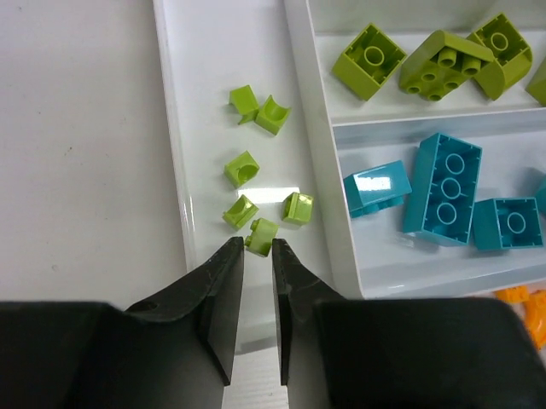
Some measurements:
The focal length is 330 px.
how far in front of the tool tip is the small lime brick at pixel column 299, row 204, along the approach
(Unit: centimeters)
Roughly 4.1 centimeters.
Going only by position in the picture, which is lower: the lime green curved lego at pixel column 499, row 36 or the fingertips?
The fingertips.
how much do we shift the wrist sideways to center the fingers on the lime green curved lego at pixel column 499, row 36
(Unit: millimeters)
Right 159 millimeters.
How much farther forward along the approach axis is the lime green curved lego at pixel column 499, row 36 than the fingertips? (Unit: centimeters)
Roughly 15.0 centimeters.
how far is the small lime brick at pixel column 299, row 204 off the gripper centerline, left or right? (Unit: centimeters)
Right 2.0 centimeters.
